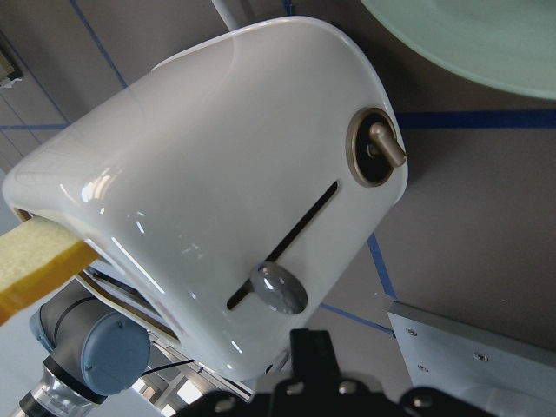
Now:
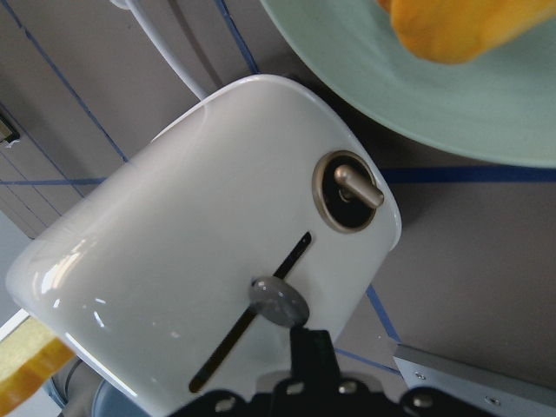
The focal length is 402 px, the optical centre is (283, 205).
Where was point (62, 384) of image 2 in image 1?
[51, 330]
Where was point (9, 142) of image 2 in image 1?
[10, 81]
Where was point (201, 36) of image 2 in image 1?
out of view
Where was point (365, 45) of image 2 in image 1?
out of view
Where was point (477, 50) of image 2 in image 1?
out of view
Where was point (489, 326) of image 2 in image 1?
[488, 281]
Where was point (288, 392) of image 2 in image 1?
on the gripper
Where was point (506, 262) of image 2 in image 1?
[516, 214]
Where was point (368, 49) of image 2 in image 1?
out of view
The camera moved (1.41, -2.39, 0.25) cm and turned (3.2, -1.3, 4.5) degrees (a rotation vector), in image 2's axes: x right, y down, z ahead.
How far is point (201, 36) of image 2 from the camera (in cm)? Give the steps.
In image 1: out of view, so can't triangulate
Estimated depth ≈ 23.2 cm
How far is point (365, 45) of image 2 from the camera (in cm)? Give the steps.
In image 1: out of view, so can't triangulate
Estimated depth ≈ 16.5 cm
